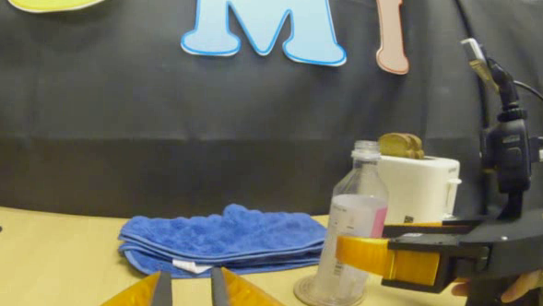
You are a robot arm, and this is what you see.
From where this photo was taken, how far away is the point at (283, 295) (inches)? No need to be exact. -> About 13 inches.
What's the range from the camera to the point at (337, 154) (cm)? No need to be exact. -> About 68 centimeters.
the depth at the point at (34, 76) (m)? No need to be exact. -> About 0.42 meters.
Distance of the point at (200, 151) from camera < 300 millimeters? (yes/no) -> No.
